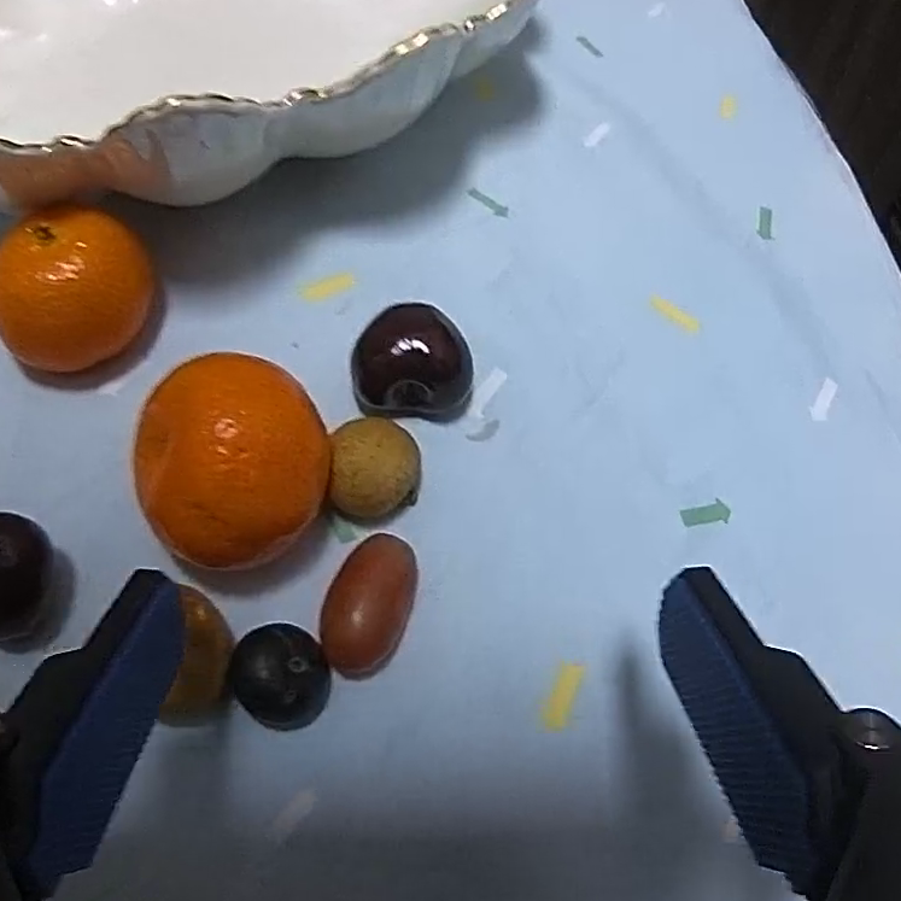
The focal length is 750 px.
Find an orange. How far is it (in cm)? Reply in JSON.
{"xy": [232, 442], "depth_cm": 14.2}
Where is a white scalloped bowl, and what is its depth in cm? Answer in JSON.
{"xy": [158, 17], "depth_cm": 28.9}
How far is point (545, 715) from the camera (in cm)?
14.6
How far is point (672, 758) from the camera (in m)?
0.14
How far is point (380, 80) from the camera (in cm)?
17.3
